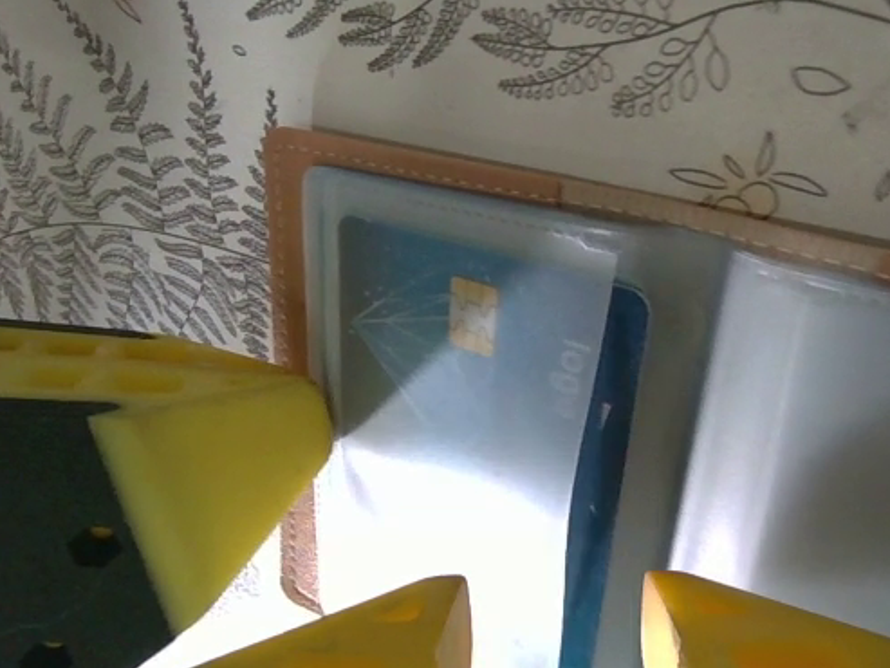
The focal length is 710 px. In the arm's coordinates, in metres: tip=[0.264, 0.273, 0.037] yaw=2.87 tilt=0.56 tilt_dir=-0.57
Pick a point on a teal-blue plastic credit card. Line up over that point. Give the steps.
Teal-blue plastic credit card: pixel (593, 520)
Where the gripper would land: (618, 539)
Offset right in the image ≈ -0.004 m
Offset up in the image ≈ 0.002 m
Image right, in the arm's axes = (cos(yaw), sin(yaw)) = (cos(2.87), sin(2.87)) = (-0.963, 0.268)
Image up, in the arm's axes = (-sin(yaw), cos(yaw)) = (-0.268, -0.963)
Move = offset right × image right + offset up × image up = -0.004 × (-0.963, 0.268) + 0.002 × (-0.268, -0.963) = (0.003, -0.003) m
Goal = tip + move = (0.264, 0.273) + (0.003, -0.003) = (0.267, 0.270) m
Distance to move = √(0.003² + (-0.003)²) = 0.004 m
Already lined up (within 0.02 m)? 0.004 < 0.02, so yes
